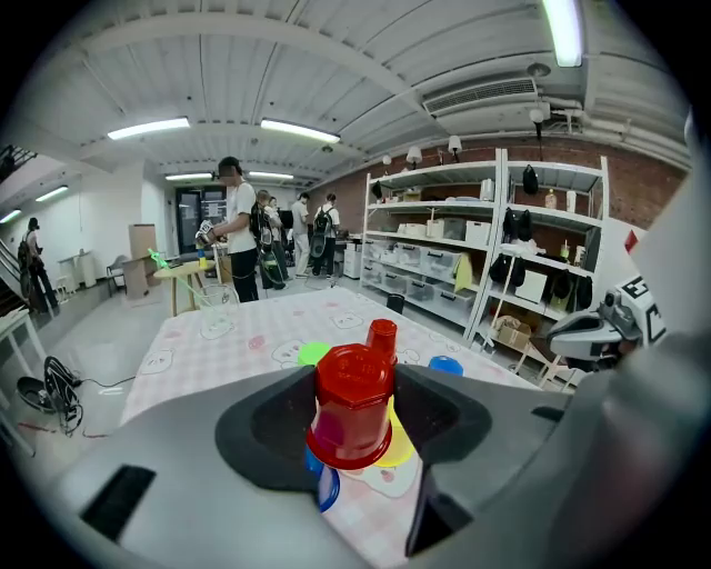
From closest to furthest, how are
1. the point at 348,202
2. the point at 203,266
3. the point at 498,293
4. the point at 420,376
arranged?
1. the point at 420,376
2. the point at 203,266
3. the point at 498,293
4. the point at 348,202

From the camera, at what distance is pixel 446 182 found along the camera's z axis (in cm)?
206.3

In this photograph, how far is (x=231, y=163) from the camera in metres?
1.031

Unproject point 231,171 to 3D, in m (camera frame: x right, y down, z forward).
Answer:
(-0.997, -0.935, 1.051)

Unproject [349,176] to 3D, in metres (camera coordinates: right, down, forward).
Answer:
(-0.091, -2.845, 3.948)

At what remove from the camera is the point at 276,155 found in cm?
336.3

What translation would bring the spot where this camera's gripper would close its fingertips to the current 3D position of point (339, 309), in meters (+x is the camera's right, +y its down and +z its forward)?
(-0.049, 0.021, 0.397)

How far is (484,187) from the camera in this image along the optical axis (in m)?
1.320

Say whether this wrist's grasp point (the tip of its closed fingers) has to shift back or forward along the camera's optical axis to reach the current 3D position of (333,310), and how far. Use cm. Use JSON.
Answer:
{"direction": "forward", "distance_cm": 38.7}

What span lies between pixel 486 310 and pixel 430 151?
2601mm

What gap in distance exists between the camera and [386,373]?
0.092m

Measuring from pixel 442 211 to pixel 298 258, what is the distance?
2816mm

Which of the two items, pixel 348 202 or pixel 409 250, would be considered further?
pixel 348 202

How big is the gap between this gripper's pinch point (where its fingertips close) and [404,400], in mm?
38

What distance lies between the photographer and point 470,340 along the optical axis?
159.4 centimetres

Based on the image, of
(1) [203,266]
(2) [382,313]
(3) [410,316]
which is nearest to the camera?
(2) [382,313]

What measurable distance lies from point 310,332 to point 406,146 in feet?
11.831

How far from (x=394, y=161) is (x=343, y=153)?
1265mm

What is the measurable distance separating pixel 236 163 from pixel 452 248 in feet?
8.390

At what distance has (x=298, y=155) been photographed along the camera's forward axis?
3483mm

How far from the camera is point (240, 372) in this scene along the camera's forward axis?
0.244 meters

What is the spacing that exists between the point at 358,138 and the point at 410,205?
2110mm

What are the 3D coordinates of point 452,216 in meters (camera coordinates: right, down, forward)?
(1.402, -0.970, 2.070)

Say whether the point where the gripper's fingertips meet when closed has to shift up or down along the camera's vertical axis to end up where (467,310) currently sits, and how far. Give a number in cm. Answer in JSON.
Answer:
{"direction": "down", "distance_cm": 23.1}

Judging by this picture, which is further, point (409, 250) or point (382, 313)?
point (409, 250)

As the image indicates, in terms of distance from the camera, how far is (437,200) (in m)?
1.840

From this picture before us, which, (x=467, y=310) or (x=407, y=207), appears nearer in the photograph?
(x=467, y=310)
